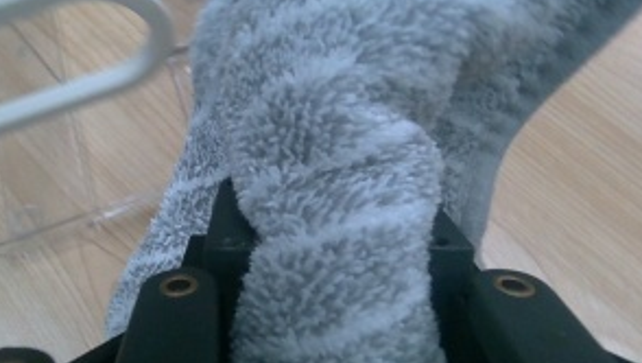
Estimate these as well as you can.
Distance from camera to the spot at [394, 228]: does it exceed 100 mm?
no
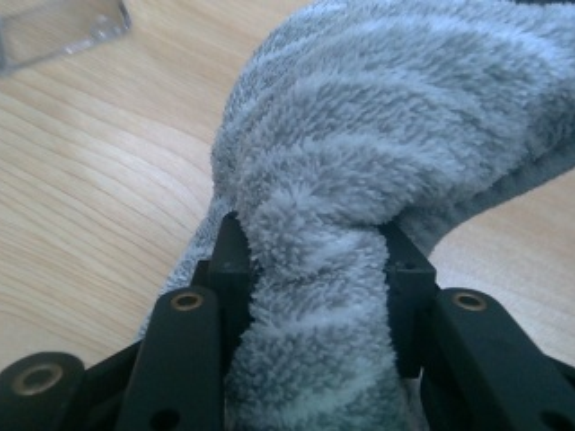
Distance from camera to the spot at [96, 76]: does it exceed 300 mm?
no
